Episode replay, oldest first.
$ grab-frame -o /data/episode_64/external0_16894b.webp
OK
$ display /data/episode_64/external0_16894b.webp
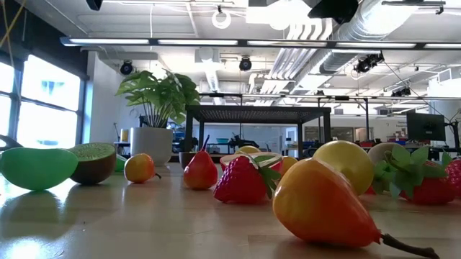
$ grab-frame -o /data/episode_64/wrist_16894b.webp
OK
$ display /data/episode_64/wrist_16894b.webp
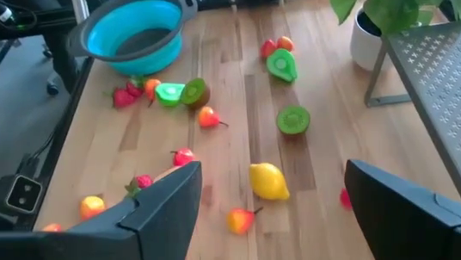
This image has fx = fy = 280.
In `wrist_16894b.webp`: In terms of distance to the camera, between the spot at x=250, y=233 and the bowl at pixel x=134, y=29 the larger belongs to the bowl at pixel x=134, y=29.
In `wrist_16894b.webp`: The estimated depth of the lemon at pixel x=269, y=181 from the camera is 35.4 cm.
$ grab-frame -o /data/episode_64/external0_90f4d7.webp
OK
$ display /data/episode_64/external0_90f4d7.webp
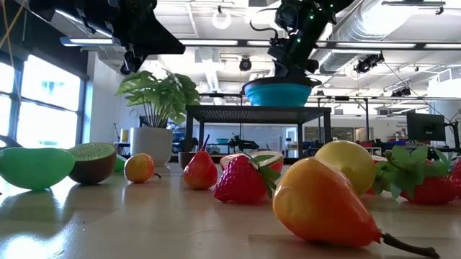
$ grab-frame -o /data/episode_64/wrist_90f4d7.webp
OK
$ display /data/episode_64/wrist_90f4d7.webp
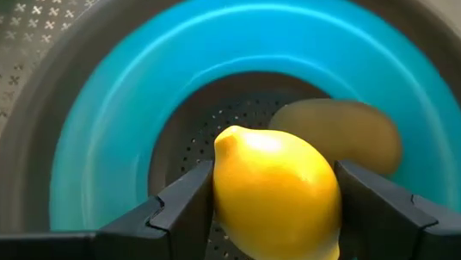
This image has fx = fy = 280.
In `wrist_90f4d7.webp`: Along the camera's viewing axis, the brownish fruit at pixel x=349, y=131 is 13.0 cm out.
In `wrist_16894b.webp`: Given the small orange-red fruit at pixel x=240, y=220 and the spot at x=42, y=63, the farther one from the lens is the spot at x=42, y=63.
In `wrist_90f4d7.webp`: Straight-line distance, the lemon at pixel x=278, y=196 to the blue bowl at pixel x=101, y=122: 8.7 cm.
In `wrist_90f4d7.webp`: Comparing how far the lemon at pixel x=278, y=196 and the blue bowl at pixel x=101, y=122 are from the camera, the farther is the blue bowl.
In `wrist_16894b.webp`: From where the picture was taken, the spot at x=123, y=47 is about 60.0 cm away.
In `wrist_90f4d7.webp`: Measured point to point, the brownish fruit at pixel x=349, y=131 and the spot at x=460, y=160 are 4.9 cm apart.
